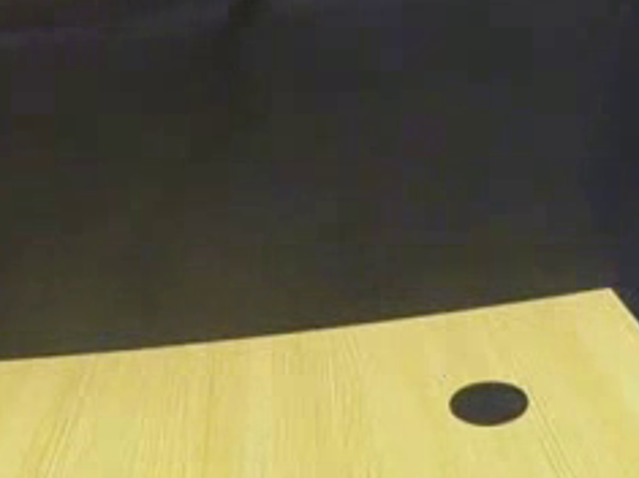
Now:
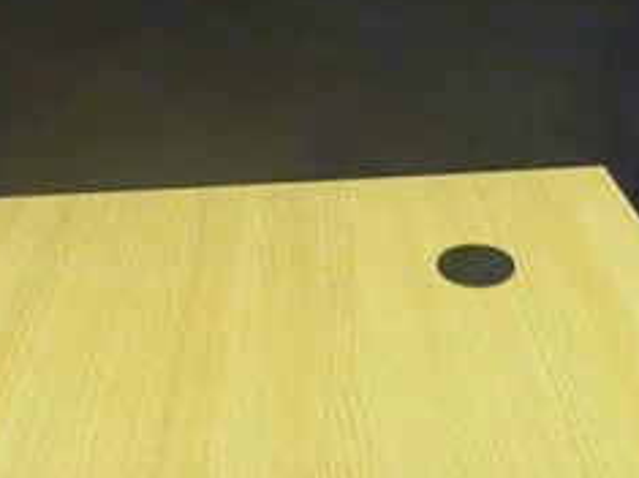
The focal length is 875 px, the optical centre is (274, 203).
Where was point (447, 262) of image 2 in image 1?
[460, 401]
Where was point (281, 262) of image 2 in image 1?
[294, 409]
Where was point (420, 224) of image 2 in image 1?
[430, 364]
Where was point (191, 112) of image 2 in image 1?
[193, 264]
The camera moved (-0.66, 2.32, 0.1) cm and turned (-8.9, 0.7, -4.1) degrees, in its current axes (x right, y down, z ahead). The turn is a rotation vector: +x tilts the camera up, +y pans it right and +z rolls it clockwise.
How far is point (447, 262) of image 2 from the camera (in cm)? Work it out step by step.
Match in image 1: (460, 401)
Lens distortion: too large to triangulate
Estimated depth ≈ 59.3 cm
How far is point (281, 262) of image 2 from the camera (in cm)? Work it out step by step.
Match in image 1: (294, 409)
Lens distortion: too large to triangulate
Estimated depth ≈ 61.0 cm
